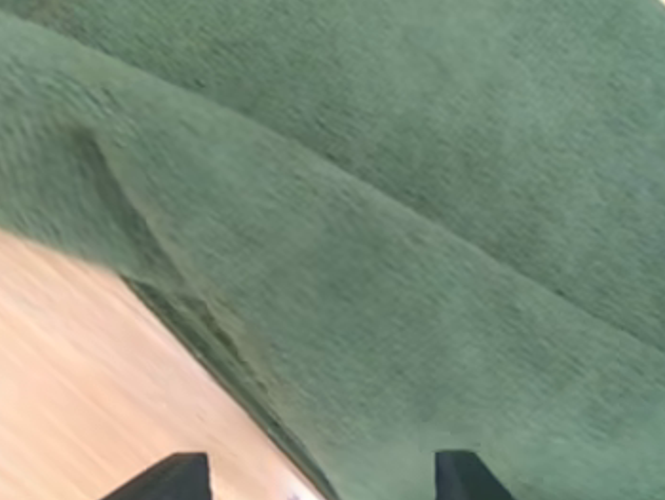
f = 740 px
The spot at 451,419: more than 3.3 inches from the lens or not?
Yes
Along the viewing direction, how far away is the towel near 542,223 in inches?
7.9
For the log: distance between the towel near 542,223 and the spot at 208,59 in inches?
3.9
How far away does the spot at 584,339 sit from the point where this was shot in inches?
7.1
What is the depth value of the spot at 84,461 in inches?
6.7
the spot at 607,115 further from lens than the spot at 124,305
Yes
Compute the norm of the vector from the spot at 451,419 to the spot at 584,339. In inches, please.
1.5
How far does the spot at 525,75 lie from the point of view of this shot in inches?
8.3
